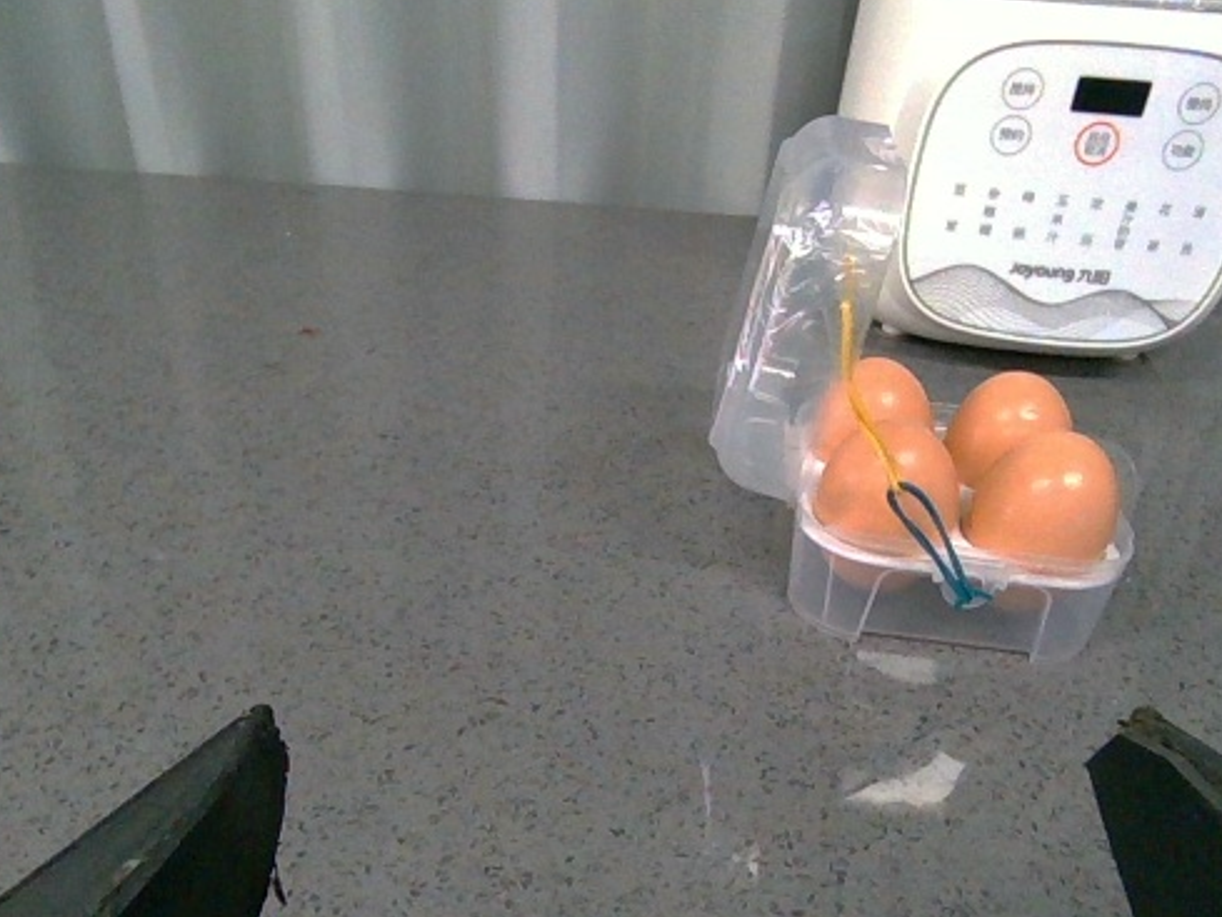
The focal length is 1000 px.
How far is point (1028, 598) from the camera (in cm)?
29.9
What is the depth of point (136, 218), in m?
0.686
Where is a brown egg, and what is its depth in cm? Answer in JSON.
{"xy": [1043, 508], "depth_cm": 29.3}
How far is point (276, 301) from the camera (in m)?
0.556
